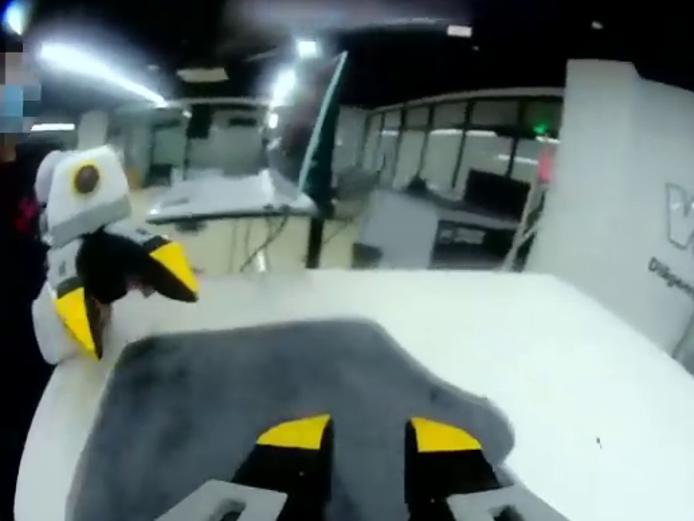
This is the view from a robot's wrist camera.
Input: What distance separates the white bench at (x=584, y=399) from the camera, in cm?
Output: 24.2 cm
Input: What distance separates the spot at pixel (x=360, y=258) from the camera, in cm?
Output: 235.9 cm
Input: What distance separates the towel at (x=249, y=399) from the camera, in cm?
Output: 21.7 cm
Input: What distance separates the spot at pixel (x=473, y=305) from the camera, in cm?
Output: 47.1 cm
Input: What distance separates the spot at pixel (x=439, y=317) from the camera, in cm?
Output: 41.2 cm
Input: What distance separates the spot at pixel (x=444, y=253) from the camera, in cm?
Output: 213.6 cm
